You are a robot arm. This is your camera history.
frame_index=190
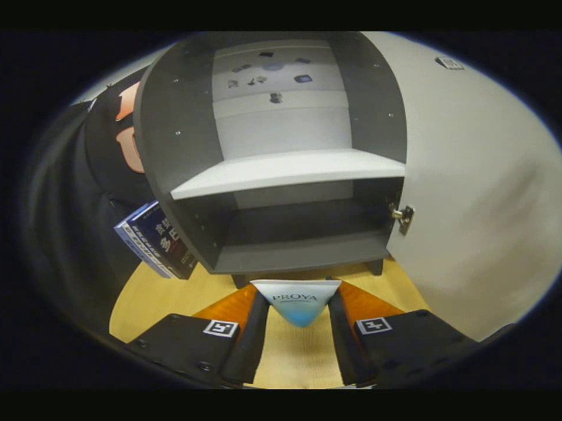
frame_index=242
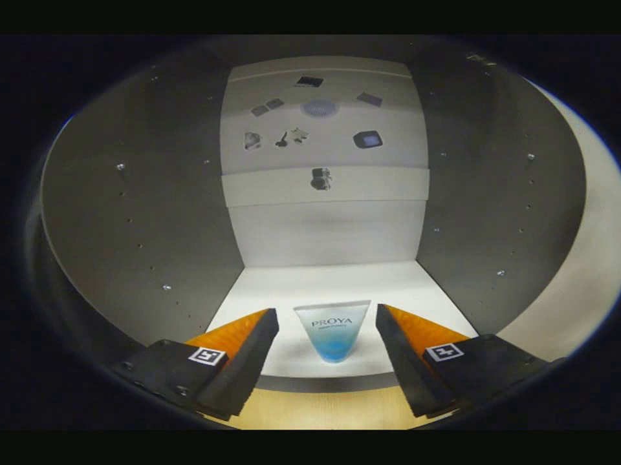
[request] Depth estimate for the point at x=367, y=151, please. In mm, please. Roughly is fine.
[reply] roughly 316 mm
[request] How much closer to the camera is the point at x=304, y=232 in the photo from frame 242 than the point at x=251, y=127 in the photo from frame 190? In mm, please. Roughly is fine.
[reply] 85 mm
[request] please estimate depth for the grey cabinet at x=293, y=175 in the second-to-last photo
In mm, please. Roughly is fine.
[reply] roughly 259 mm
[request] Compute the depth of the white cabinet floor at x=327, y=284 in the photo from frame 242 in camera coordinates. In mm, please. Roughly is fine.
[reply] roughly 334 mm
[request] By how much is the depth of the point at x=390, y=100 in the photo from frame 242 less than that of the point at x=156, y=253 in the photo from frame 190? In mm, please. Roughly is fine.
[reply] 140 mm
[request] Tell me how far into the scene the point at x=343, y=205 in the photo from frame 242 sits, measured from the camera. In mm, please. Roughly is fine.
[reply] roughly 354 mm
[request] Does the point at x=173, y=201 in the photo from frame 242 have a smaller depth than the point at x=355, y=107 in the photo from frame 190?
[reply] yes
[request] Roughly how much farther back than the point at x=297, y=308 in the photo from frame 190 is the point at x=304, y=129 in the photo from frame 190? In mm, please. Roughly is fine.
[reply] roughly 345 mm
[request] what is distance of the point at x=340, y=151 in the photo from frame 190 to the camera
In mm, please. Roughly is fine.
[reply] roughly 435 mm
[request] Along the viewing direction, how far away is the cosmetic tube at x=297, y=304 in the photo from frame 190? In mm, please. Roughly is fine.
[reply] roughly 118 mm
